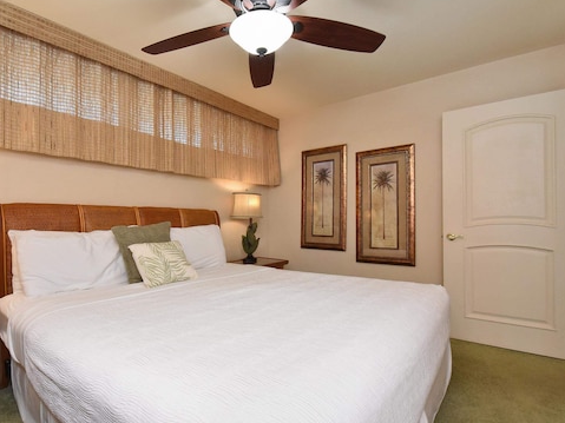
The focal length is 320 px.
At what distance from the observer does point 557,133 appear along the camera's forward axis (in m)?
2.65

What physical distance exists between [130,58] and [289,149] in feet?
7.04

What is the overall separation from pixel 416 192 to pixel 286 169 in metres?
1.64

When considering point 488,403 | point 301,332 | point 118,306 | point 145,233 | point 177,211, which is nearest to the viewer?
point 301,332

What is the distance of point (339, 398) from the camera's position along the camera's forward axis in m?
0.80

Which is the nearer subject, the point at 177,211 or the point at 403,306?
the point at 403,306

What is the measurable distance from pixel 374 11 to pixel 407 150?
150 cm

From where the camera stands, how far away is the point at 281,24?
162 centimetres

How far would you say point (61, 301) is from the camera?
1.61m

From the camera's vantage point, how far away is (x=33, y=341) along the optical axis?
1.21m

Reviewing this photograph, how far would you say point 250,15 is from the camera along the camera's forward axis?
1605 millimetres

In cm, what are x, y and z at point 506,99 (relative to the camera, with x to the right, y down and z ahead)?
(189, -95, 291)

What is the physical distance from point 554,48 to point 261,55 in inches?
99.4

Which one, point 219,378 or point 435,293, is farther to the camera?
point 435,293

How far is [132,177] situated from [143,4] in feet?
4.50

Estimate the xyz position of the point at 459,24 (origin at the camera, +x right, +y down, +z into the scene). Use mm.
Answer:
(1225, -1306, 2385)

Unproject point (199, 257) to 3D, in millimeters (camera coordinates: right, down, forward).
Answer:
(-718, 399, 2713)

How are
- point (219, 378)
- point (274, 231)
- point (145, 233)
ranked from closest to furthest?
1. point (219, 378)
2. point (145, 233)
3. point (274, 231)

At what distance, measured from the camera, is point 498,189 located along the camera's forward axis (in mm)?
2851

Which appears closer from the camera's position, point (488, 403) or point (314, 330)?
point (314, 330)

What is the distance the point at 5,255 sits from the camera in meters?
1.89

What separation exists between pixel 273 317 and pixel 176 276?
1022mm

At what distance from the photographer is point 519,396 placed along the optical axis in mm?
2019
